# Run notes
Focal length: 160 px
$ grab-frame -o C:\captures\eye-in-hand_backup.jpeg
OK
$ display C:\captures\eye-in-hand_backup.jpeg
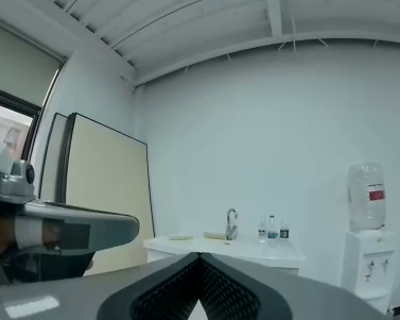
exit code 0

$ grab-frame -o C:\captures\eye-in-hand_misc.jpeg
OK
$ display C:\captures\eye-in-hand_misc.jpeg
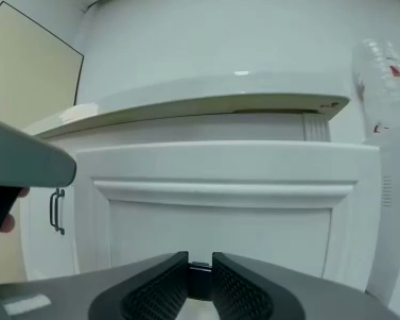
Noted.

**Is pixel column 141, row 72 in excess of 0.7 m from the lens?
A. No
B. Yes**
B. Yes

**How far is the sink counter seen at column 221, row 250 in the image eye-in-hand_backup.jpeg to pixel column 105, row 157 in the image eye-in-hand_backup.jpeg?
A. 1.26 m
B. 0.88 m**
A. 1.26 m

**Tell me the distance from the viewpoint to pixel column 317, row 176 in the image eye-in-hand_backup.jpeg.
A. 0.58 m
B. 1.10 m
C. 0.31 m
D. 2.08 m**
B. 1.10 m

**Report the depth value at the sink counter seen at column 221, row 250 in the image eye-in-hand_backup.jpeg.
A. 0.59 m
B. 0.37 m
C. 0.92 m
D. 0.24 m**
C. 0.92 m

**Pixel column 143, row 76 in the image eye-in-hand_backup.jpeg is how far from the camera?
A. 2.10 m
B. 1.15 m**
A. 2.10 m

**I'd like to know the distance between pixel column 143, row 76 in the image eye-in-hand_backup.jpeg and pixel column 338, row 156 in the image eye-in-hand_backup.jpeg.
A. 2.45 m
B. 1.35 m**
A. 2.45 m

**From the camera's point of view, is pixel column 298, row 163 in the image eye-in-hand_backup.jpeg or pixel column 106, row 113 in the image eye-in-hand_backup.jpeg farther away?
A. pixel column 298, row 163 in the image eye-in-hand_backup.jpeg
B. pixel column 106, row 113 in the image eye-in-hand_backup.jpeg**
B. pixel column 106, row 113 in the image eye-in-hand_backup.jpeg

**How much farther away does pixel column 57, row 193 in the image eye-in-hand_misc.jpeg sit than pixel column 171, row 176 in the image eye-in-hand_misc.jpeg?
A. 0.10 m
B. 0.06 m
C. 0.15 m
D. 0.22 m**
D. 0.22 m

